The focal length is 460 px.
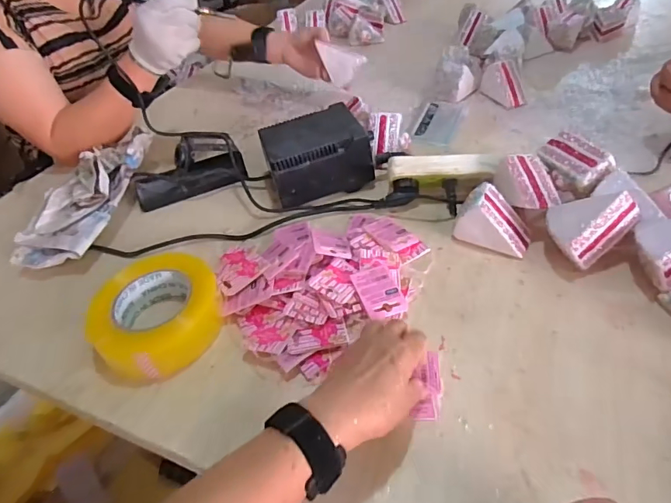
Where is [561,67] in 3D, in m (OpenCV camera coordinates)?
(0.489, -0.400, 0.949)

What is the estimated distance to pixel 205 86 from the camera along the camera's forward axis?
3.418 ft

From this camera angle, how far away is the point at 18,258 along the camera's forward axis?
618 mm

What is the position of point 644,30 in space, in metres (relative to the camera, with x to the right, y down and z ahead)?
(0.784, -0.562, 1.095)

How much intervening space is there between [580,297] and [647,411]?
0.407 ft

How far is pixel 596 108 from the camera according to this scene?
803 mm

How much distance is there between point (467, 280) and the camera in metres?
0.540

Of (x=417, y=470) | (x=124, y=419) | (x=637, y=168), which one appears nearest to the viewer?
(x=417, y=470)

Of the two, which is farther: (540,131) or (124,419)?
(540,131)

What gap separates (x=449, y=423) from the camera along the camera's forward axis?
426mm

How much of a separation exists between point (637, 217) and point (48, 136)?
87.5cm

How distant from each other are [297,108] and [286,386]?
0.598 metres

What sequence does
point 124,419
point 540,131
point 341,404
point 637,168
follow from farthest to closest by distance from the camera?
1. point 540,131
2. point 637,168
3. point 124,419
4. point 341,404

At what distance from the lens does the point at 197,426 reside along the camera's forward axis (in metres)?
0.466

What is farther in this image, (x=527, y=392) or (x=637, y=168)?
(x=637, y=168)

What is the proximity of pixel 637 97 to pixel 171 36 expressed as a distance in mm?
821

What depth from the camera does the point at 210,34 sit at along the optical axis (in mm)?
921

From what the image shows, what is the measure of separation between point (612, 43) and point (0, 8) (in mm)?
1242

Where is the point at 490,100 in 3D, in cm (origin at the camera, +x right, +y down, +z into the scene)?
(29.4, -28.8, 84.1)

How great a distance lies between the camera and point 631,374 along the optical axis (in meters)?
0.446

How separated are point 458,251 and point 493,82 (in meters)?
0.430

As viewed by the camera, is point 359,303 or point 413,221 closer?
point 359,303

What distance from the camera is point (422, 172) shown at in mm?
615
